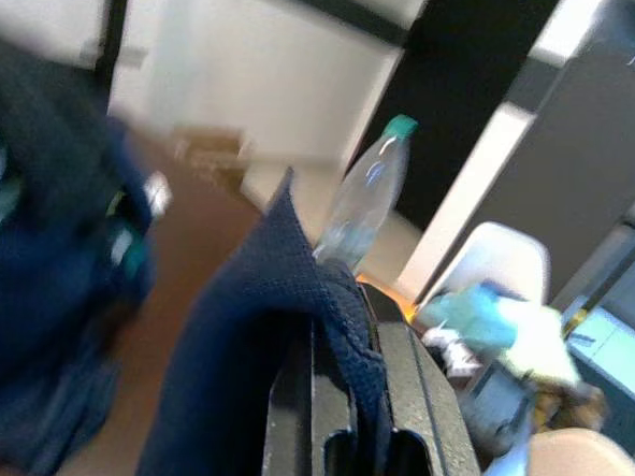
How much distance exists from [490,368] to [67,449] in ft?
1.841

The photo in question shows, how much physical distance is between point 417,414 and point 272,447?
0.88 inches

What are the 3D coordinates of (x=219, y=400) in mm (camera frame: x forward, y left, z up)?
(89, 20, -34)

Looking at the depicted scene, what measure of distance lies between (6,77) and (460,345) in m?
0.662

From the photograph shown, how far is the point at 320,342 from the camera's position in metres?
0.078

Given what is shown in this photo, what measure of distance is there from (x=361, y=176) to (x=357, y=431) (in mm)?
515

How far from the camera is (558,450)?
2.151ft

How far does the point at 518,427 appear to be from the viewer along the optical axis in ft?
1.876

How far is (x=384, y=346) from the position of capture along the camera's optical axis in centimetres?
7.8

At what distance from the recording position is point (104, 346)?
1.460 ft

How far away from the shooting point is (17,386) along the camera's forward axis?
341 millimetres

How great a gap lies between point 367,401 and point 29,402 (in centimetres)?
37.6

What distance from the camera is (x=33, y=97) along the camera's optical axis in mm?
343

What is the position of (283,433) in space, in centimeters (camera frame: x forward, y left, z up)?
(6.2, 0.5, -2.8)

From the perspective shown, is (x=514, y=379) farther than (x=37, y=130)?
Yes

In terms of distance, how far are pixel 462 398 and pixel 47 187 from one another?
530 millimetres

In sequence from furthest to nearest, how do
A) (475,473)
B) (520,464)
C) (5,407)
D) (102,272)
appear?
(520,464) → (102,272) → (5,407) → (475,473)

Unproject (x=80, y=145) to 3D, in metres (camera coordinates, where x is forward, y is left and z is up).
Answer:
(0.379, 0.211, 0.082)

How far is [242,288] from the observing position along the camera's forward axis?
8.3 cm

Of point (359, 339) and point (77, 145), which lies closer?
point (359, 339)

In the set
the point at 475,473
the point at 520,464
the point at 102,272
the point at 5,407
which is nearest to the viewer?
the point at 475,473

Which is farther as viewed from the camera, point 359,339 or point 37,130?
point 37,130

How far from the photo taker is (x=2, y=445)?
30.9cm
